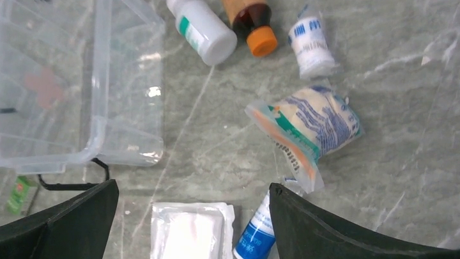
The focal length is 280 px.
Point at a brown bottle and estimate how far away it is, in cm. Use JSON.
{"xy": [246, 25], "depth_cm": 29.2}
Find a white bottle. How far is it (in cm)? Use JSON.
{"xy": [211, 38], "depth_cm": 29.6}
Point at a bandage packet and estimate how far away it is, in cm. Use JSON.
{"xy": [191, 226], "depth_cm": 31.2}
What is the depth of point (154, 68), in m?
0.376
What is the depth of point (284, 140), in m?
0.237
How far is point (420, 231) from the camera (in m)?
0.242
